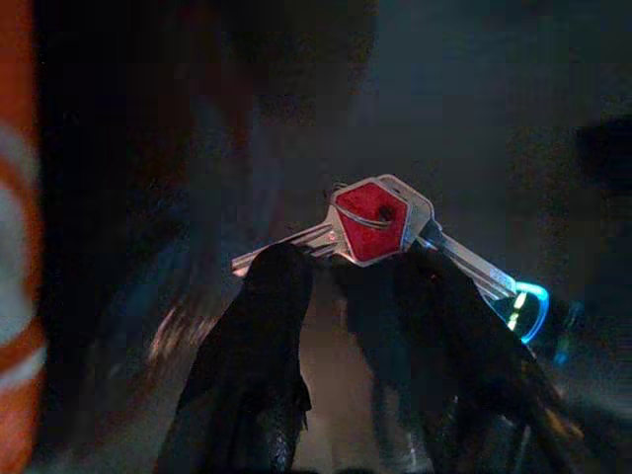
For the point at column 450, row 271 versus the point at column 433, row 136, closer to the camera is the point at column 450, row 271.
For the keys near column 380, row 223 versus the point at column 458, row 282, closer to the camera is the point at column 458, row 282.
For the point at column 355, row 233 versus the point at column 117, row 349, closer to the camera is the point at column 355, row 233.
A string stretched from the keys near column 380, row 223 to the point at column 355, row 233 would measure 0.7cm.
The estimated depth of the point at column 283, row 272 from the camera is 8.7cm.
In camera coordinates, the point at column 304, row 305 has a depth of 9.4cm.
